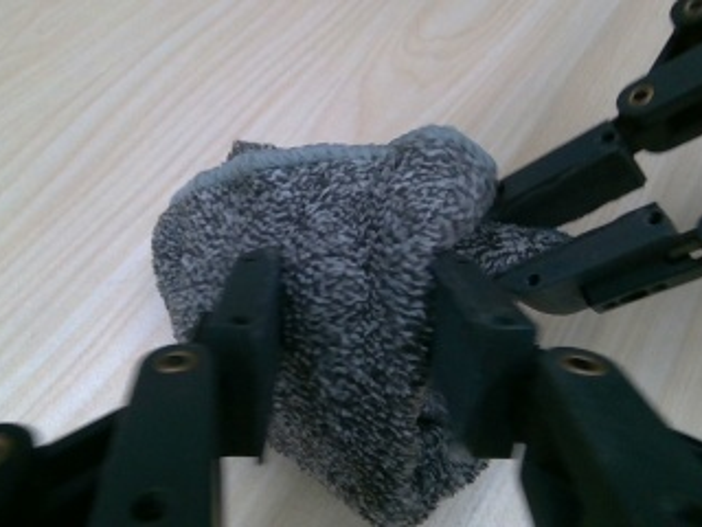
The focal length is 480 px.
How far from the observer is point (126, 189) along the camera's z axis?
0.19 metres

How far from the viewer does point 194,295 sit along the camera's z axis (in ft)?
0.36

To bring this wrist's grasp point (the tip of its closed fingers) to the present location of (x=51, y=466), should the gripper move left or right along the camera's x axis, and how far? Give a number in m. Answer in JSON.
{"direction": "left", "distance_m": 0.039}

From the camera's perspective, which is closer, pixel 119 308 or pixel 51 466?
pixel 51 466

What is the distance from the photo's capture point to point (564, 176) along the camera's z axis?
124 millimetres

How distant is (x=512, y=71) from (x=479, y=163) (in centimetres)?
16.3

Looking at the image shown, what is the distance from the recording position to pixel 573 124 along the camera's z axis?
0.719 ft

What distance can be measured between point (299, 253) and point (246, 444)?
37 millimetres

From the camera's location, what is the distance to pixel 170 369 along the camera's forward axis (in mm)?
66

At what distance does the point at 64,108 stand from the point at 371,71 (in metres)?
0.15

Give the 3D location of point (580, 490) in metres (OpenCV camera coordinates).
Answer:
(0.026, 0.026, 0.056)

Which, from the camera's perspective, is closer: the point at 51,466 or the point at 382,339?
the point at 51,466

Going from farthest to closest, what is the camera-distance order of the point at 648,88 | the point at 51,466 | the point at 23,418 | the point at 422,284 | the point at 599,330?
1. the point at 599,330
2. the point at 23,418
3. the point at 648,88
4. the point at 422,284
5. the point at 51,466

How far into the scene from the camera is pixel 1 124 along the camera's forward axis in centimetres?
21.0

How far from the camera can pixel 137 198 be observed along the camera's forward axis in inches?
7.59

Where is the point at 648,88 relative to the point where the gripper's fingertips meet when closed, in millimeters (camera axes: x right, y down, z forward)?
(71, -49, 5)

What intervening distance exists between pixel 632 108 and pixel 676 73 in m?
0.01

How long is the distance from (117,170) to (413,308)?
166mm

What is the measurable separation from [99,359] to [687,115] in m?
0.19

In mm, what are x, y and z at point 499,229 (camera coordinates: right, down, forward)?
(38, -9, 127)

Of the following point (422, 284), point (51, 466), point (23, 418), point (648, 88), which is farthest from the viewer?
point (23, 418)

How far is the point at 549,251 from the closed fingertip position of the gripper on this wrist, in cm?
4.8

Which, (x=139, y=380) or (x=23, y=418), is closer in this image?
(x=139, y=380)

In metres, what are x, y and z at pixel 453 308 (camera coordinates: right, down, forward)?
(0.017, 0.008, 0.081)

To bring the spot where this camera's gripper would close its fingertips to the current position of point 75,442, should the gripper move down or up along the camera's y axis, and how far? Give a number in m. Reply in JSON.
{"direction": "down", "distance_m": 0.017}

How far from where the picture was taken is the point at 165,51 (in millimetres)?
236

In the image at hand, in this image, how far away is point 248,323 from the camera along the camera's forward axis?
2.89 inches
